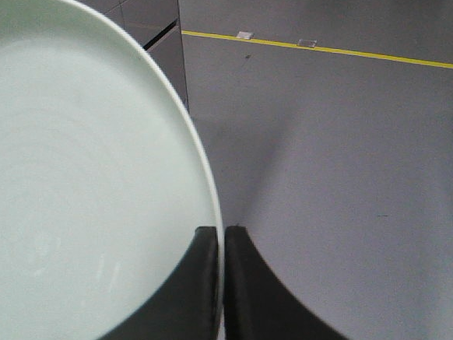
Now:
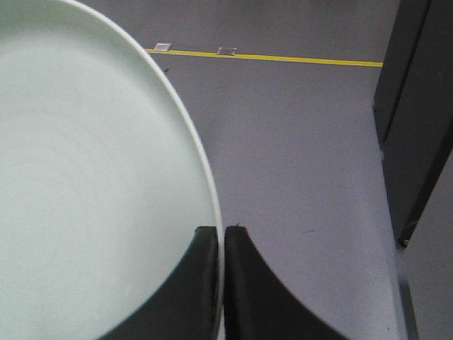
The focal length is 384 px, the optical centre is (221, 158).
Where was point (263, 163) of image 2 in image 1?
[338, 150]
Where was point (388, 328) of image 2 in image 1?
out of view
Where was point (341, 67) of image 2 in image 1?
[424, 67]
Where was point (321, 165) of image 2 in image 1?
[398, 158]
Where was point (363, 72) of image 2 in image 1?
[447, 74]
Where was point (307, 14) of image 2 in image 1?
[390, 13]
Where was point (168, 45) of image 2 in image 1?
[250, 34]
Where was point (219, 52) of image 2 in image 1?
[299, 43]
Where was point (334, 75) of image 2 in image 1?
[416, 74]
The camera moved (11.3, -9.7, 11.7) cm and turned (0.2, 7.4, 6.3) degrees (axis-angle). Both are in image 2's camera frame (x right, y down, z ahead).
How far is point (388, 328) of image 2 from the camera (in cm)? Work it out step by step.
Same point in image 1: out of view, so can't triangulate
Depth ≈ 111.7 cm
